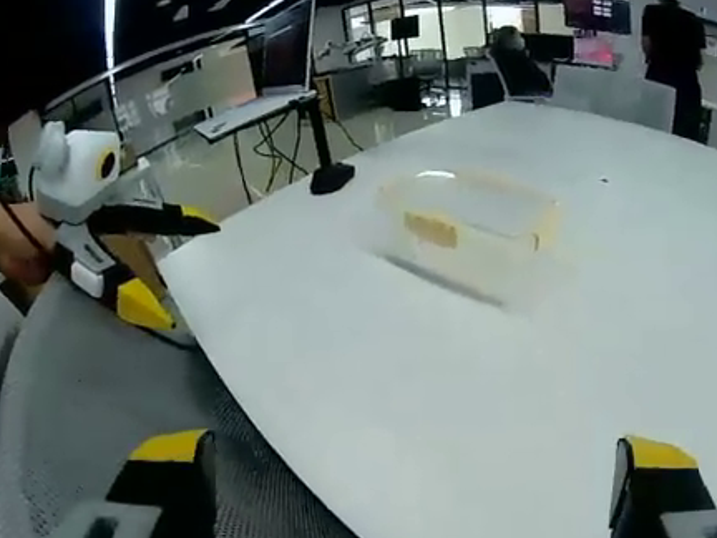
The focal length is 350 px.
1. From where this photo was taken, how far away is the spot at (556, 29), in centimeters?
About 355.6 cm from the camera.
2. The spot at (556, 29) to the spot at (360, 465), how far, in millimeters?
That's roughly 5649 mm.
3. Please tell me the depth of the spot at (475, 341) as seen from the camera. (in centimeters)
The camera is 27.7 cm from the spot at (475, 341).
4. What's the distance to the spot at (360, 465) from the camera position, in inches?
About 8.3 in.
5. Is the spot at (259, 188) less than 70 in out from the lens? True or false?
false
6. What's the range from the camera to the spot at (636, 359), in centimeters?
That's 21.1 cm.
